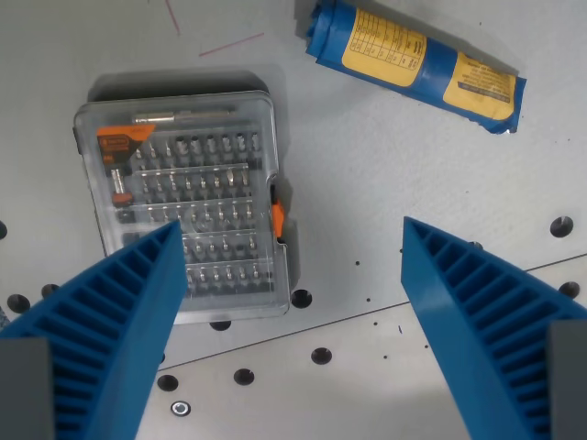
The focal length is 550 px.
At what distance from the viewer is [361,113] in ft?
1.282

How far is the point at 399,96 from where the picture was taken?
38.6cm

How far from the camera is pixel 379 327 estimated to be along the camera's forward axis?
465mm

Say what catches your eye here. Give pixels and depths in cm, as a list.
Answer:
- blue bag (415,65): 35.0 cm

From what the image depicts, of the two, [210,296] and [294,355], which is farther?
[294,355]

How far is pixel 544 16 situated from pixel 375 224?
0.591 feet

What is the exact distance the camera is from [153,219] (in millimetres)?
400

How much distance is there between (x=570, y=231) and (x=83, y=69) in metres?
0.374

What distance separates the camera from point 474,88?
0.357m

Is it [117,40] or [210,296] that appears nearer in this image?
[117,40]

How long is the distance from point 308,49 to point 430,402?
326mm

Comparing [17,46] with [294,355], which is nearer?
[17,46]

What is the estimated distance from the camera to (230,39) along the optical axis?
369 millimetres

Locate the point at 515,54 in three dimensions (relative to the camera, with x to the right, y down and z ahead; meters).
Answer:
(0.148, -0.115, 0.376)

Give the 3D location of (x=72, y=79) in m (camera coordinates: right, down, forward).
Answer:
(-0.150, -0.099, 0.376)

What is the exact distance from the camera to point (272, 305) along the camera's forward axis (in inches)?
17.03

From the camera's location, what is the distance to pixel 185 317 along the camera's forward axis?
43.4 cm

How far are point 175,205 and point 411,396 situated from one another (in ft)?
0.886
